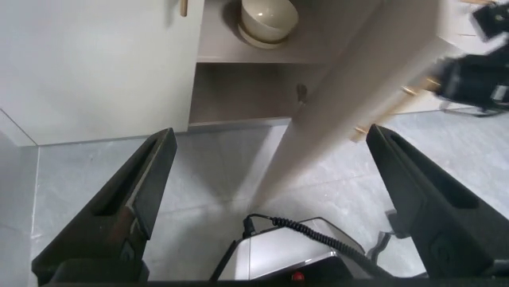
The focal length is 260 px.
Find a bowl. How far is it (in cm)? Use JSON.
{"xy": [269, 16], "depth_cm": 66.5}
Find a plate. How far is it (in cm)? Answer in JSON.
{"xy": [256, 41], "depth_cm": 64.6}
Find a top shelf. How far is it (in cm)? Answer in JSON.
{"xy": [219, 44], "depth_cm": 63.1}
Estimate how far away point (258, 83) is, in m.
0.977
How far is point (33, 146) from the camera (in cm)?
72.3
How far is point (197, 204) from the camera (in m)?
0.864
